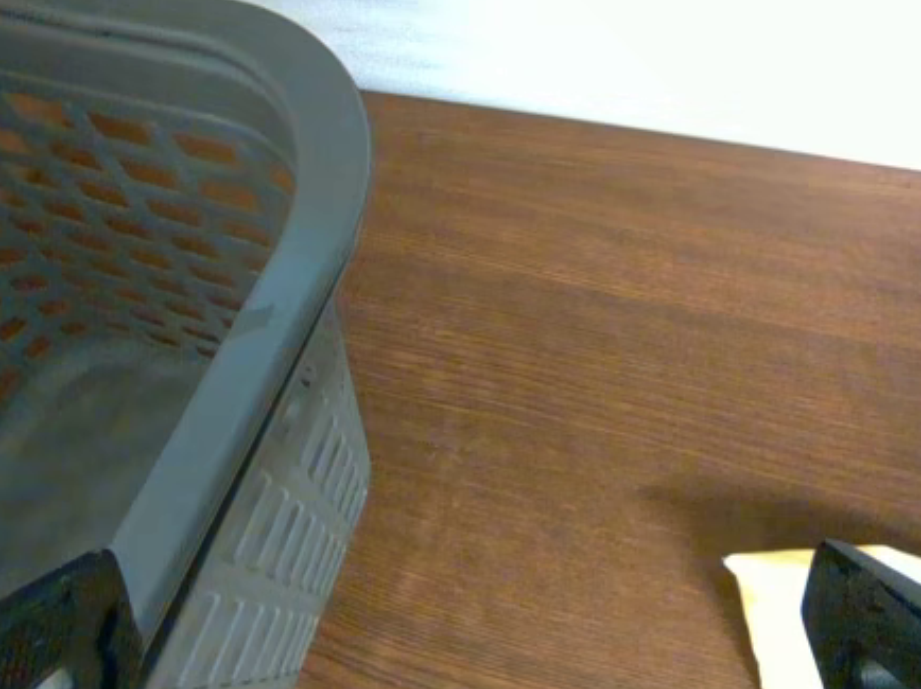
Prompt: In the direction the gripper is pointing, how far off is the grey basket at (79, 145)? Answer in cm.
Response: 20.5 centimetres.

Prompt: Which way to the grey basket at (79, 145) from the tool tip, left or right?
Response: Left.

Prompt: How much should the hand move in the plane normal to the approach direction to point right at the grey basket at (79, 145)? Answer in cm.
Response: Left 15.4 centimetres and up 2.3 centimetres.

